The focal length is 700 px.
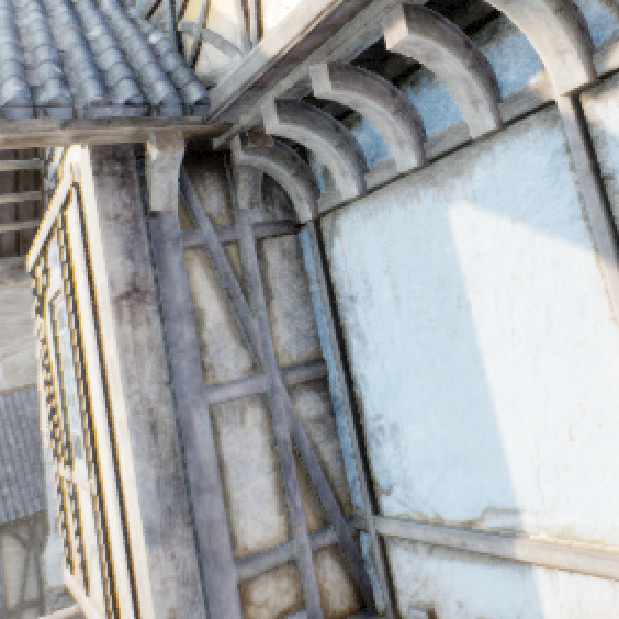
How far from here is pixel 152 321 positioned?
4055 millimetres

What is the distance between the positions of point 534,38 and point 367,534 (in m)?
2.97

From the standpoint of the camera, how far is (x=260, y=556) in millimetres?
4099

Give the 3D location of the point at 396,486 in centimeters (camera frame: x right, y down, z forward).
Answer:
(48, 91, 397)

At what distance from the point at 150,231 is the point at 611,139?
257 centimetres

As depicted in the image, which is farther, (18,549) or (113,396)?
(18,549)

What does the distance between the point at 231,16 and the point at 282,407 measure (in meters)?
2.20

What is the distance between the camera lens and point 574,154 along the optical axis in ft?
8.28

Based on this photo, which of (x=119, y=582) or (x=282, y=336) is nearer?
(x=282, y=336)

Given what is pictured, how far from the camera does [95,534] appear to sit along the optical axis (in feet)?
17.1

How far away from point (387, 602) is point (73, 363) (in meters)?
2.63

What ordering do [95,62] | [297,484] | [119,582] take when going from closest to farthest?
[95,62]
[297,484]
[119,582]

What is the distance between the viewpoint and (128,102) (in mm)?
3582

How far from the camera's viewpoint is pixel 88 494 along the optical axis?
527 centimetres

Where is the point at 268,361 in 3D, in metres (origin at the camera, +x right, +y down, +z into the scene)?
(-0.22, 0.27, 4.22)

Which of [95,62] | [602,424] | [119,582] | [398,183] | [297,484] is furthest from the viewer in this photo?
[119,582]

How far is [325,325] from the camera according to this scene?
14.2 feet

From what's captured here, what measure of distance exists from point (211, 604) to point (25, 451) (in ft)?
56.7

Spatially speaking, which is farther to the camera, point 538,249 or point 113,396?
point 113,396

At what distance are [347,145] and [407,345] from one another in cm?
109

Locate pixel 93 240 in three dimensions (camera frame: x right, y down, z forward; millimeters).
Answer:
(-1242, -431, 4205)

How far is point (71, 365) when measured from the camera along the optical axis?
5.63 m

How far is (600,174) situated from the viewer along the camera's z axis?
2.48 metres
